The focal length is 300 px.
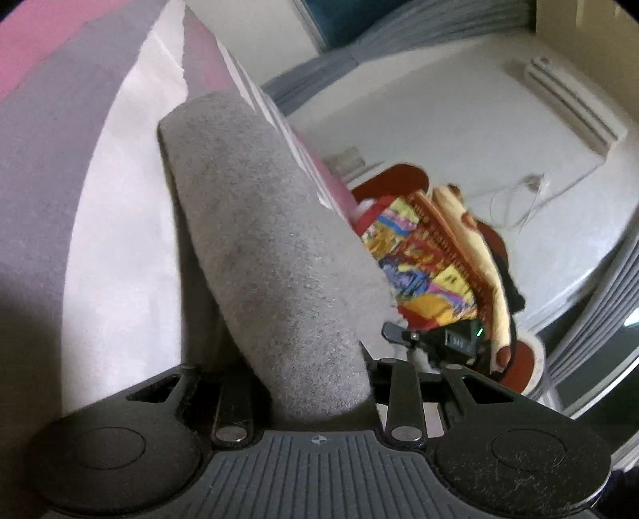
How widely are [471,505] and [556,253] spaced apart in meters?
1.661

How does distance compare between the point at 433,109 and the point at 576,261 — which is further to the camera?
the point at 433,109

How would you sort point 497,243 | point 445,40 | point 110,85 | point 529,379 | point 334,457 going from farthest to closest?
1. point 445,40
2. point 497,243
3. point 529,379
4. point 110,85
5. point 334,457

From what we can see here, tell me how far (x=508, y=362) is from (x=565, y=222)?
101.2 cm

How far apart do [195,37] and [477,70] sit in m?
2.180

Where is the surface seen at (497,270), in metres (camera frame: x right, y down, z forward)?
(0.546, -0.025, 0.817)

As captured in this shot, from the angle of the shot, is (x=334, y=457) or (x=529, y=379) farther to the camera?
(x=529, y=379)

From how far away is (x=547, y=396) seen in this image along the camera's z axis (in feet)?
3.356

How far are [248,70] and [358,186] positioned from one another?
0.952 meters

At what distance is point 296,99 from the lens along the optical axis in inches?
62.40

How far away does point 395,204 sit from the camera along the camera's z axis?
96.7 centimetres

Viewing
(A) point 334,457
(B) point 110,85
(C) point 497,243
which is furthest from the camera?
(C) point 497,243

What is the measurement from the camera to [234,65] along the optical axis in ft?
1.775

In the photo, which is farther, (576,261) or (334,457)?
(576,261)

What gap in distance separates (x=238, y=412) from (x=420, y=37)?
225.0 cm

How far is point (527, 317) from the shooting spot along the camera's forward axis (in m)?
1.196

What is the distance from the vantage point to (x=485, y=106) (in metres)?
1.488

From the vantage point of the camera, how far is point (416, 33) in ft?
4.556

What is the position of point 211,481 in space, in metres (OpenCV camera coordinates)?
(-0.021, 0.039, 0.045)

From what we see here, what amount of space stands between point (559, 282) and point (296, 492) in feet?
5.399

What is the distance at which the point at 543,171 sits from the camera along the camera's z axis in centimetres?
127.3

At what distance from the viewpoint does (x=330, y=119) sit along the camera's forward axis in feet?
6.289

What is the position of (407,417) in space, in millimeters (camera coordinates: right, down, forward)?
(22, 36, 68)
